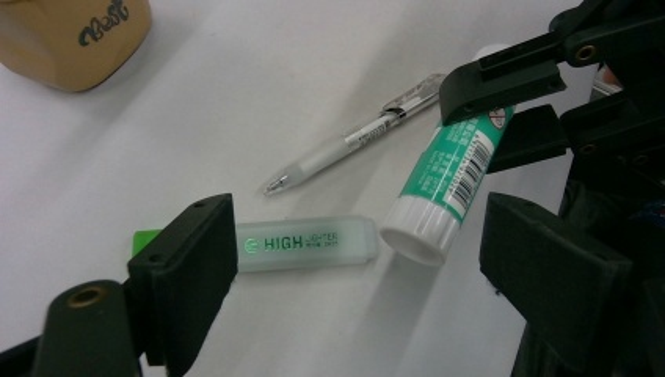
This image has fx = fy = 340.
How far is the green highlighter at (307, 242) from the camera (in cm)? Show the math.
True size ≈ 2.4 cm
Edges: (305, 218), (309, 266)
Size in pixels = sqrt((309 - 305)^2 + (266 - 218)^2) = 48 px
Depth = focal length * true size / size in pixels = 340 * 2.4 / 48 = 17.0 cm
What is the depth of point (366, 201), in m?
0.197
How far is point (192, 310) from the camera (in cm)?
7.2
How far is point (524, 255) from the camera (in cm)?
8.1
